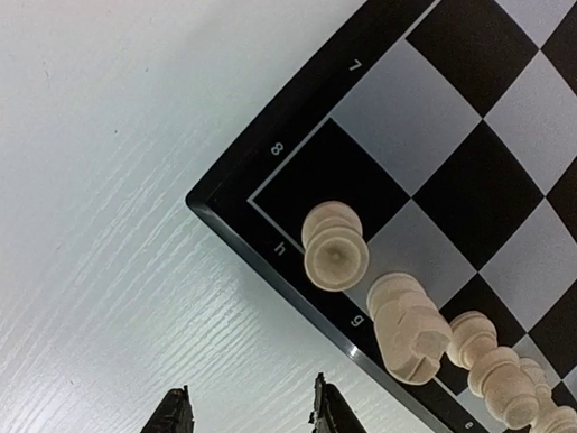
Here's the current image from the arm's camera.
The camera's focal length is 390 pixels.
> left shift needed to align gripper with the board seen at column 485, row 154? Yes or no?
no
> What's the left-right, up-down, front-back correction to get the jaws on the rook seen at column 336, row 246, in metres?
right: 0.017 m; up: 0.048 m; forward: 0.004 m
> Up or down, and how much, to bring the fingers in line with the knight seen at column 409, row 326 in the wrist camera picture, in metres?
up: 0.033 m
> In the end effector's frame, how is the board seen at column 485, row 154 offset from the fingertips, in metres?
right: 0.067 m; up: 0.060 m; forward: 0.030 m
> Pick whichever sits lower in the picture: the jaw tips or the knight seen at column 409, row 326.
the jaw tips
